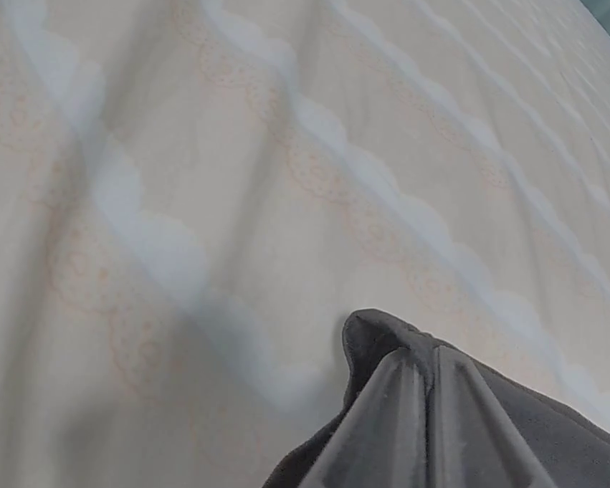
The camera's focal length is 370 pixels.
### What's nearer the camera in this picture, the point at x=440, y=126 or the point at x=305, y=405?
point at x=305, y=405

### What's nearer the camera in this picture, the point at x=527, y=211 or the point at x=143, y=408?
point at x=143, y=408

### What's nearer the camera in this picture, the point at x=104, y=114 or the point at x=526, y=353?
point at x=104, y=114

